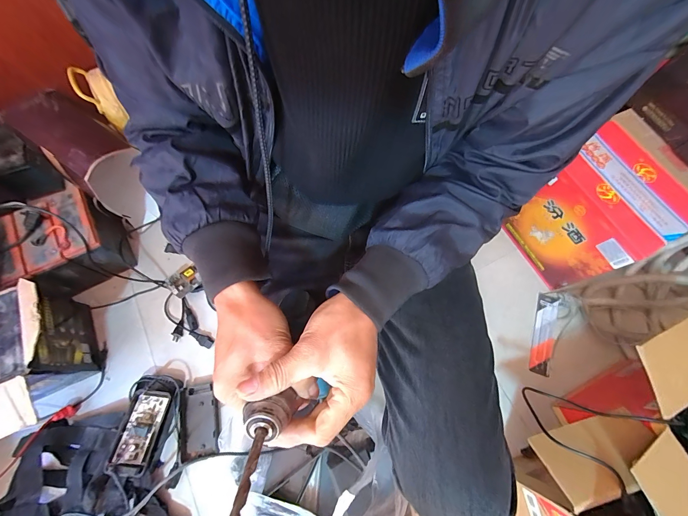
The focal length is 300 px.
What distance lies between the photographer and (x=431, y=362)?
1.065 feet

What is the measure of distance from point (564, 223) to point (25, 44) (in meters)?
1.453

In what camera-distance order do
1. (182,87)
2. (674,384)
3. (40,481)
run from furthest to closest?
(40,481), (674,384), (182,87)

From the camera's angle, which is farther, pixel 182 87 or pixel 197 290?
pixel 197 290

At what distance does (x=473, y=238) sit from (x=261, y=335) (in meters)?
0.233

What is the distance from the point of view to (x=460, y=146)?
313 millimetres

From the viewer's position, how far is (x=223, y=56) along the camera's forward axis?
0.713ft

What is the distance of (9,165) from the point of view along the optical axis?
2.799 ft

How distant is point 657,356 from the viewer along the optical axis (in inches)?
20.78

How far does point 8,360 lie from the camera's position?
576mm

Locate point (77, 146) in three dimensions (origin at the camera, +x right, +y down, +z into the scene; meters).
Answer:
(-0.641, -0.268, 0.711)

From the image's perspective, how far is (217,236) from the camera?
0.301m

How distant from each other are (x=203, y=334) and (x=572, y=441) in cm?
86.5

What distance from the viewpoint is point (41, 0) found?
29.06 inches

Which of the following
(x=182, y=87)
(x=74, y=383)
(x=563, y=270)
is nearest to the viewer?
(x=182, y=87)

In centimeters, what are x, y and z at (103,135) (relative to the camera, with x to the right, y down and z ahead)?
(-62.0, -31.6, 76.4)

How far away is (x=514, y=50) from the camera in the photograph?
0.651ft

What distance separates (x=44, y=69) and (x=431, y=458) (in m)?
1.241

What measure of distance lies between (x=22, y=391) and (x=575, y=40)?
0.921 m

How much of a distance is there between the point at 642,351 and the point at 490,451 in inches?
18.56

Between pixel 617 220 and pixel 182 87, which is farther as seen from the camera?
pixel 617 220

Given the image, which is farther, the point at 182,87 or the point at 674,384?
the point at 674,384

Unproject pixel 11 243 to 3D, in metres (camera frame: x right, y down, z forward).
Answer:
(-0.771, -0.033, 0.687)
